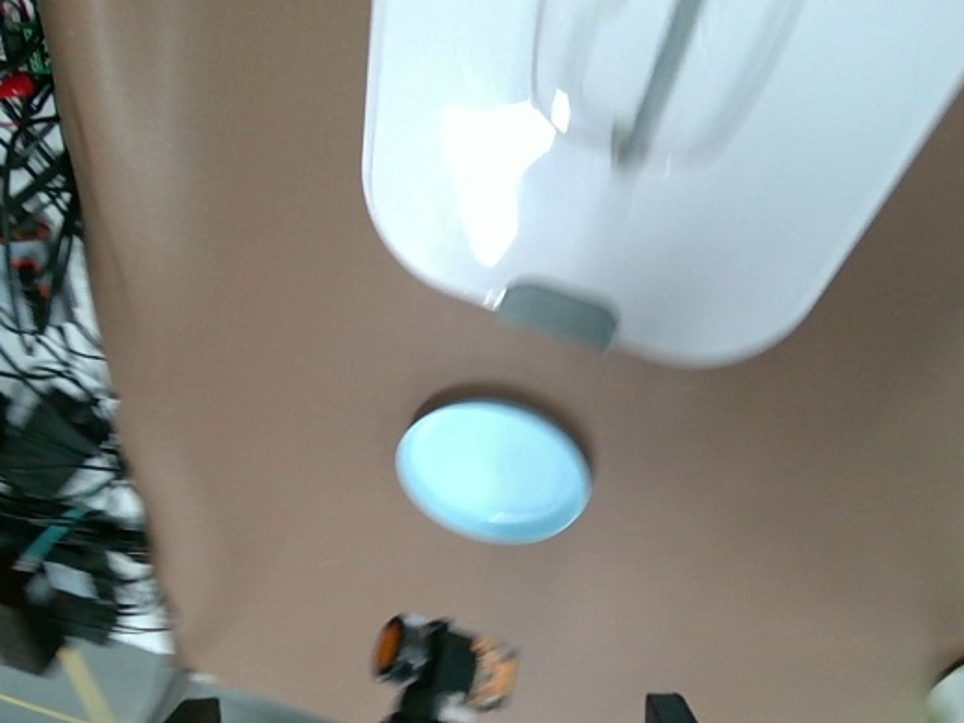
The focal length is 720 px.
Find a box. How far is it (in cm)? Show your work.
Pixel: (664, 167)
Endpoints: (364, 182), (896, 182)
Span in pixels = 896 − 364 = 532 px
Real span ≈ 25.1 cm
Depth = focal length × real span / span in pixels = 720 × 25.1 / 532 = 34.0 cm
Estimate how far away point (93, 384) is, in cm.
78.7
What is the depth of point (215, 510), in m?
0.894
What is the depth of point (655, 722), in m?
0.139
